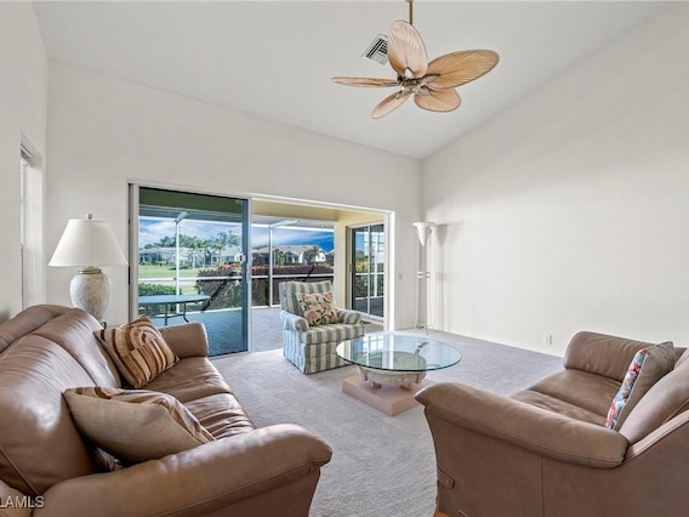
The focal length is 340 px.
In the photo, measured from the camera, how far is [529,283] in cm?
447

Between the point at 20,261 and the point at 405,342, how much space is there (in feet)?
9.54

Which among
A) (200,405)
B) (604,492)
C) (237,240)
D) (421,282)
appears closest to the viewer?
(604,492)

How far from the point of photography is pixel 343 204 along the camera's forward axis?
4.99 meters

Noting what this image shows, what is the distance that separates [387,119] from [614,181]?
9.11ft

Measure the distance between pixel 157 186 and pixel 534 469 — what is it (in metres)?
3.90

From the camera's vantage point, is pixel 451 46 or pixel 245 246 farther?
pixel 245 246

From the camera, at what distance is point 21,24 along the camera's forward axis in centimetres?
217

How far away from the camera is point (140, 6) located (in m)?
2.63

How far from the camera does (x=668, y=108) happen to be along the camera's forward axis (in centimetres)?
341

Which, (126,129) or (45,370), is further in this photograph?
(126,129)

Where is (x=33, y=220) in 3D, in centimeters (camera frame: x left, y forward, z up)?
(259, 286, 32)

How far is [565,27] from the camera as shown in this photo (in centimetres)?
344

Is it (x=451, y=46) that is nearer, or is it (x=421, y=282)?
(x=451, y=46)

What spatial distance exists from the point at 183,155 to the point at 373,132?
2536 millimetres

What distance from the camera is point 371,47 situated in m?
3.26

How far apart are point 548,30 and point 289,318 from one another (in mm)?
4052

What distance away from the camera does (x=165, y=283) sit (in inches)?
153

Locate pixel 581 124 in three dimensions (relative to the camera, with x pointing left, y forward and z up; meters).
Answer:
(-2.83, 4.01, 1.60)

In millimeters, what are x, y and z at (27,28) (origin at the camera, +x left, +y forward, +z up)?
(2146, 2327, 1556)

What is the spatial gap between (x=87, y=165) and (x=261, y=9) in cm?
215

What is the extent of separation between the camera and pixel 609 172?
3.80 metres

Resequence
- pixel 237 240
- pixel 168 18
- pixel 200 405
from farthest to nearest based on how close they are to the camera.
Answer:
pixel 237 240 > pixel 168 18 > pixel 200 405
